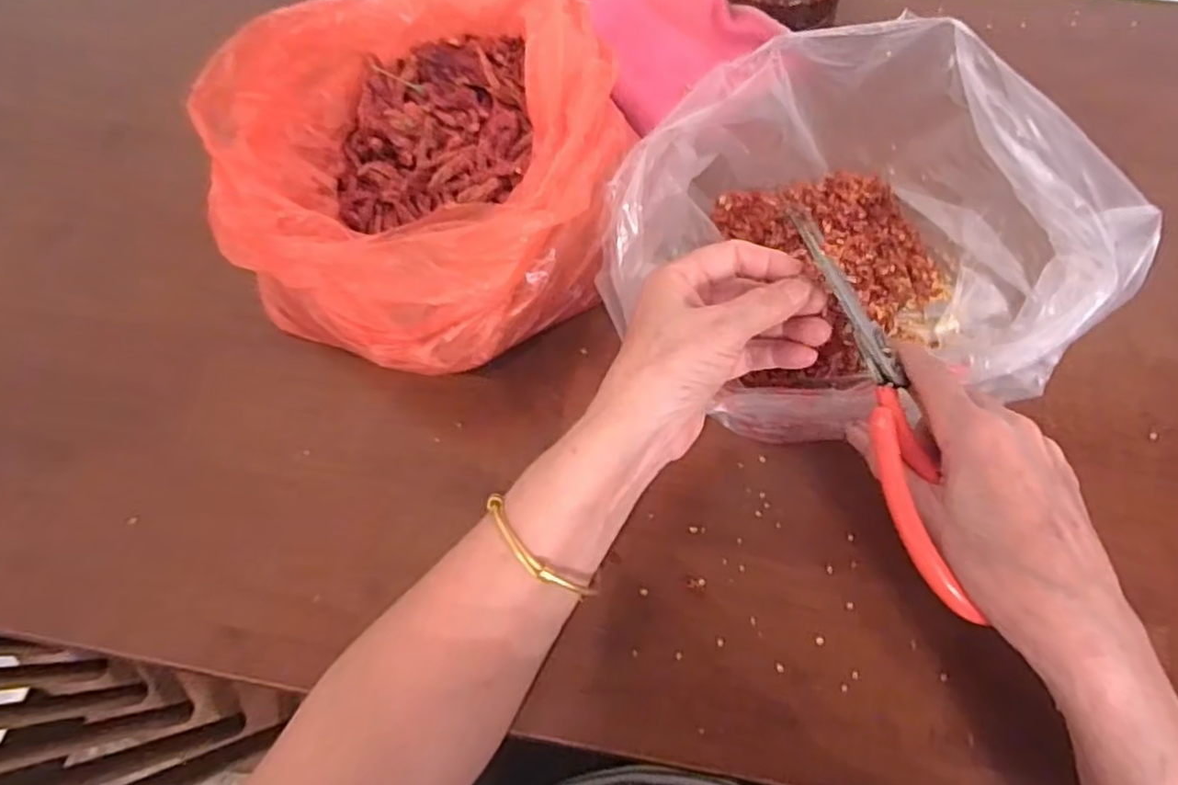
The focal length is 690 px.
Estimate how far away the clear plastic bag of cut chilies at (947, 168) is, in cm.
38.3
